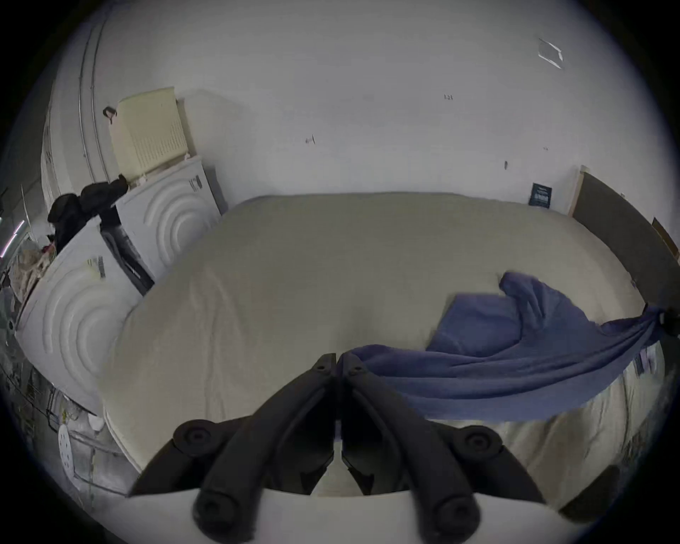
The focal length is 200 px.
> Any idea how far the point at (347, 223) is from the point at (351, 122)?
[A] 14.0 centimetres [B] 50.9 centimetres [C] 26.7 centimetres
B
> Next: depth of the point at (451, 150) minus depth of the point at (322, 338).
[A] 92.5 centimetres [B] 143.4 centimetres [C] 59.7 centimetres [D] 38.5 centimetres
D
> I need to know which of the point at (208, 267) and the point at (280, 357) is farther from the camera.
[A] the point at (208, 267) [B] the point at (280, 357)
A
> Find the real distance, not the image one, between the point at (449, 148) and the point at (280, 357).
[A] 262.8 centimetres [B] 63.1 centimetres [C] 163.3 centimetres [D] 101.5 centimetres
D
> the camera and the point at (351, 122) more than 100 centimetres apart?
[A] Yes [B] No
B
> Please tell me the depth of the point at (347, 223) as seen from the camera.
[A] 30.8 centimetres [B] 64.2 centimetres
B
